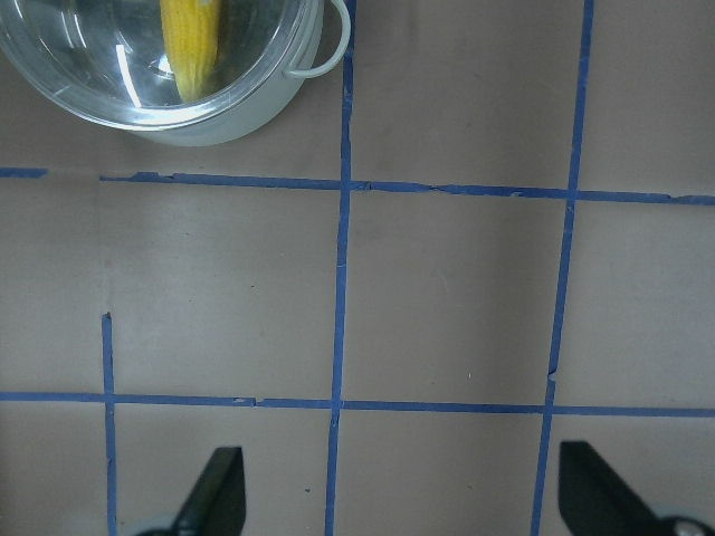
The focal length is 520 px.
The gripper-frame move from the fingertips to the corn is 15.0 centimetres to the left, 22.7 centimetres up and 28.6 centimetres forward.
The gripper-frame move from the fingertips to the lid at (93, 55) is 24.0 centimetres to the left, 20.7 centimetres up and 30.5 centimetres forward.
